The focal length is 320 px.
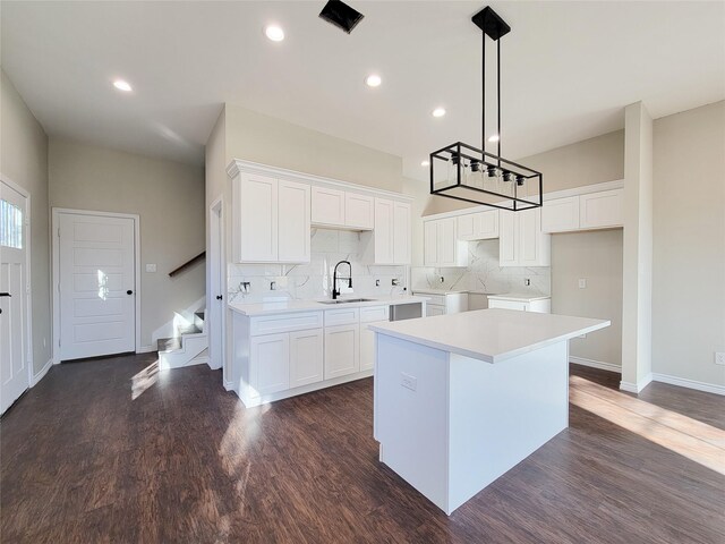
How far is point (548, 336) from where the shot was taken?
1.86 meters

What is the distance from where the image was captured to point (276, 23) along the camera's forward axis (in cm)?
229

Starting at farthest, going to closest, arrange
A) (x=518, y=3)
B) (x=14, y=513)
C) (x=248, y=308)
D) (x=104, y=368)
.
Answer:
(x=104, y=368) > (x=248, y=308) > (x=518, y=3) > (x=14, y=513)

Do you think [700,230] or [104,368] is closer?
[700,230]

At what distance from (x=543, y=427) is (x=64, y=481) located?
10.4ft

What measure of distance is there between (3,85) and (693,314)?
6944 mm

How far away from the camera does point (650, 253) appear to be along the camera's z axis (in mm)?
3602

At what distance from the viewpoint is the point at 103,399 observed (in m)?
3.19

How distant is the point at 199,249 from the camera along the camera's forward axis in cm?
525

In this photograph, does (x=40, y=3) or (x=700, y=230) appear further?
(x=700, y=230)

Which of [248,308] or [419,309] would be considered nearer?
[248,308]

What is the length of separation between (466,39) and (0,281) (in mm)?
4303

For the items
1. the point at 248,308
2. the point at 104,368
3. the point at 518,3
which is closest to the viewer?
the point at 518,3

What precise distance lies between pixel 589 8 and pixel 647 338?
3305 mm

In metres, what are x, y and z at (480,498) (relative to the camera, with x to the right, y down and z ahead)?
(0.67, 1.28, 1.83)

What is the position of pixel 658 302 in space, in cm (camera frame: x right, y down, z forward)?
(331, 33, 360)

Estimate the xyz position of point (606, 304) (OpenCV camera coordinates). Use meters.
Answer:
(3.08, 0.41, 4.08)

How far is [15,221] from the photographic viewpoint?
3.10m

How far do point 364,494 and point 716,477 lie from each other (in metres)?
2.19

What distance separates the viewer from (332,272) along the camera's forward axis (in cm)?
419

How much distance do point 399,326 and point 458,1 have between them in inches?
84.7

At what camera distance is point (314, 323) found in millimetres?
3299

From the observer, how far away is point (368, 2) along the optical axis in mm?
2115
